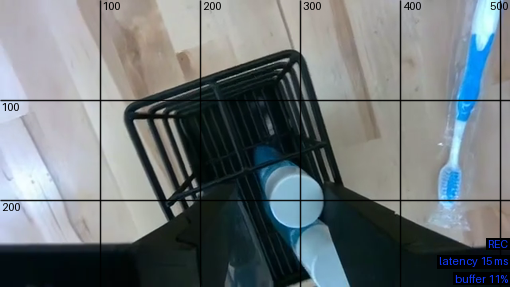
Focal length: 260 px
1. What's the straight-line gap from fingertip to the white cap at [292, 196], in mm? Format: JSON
{"result_mm": 7}
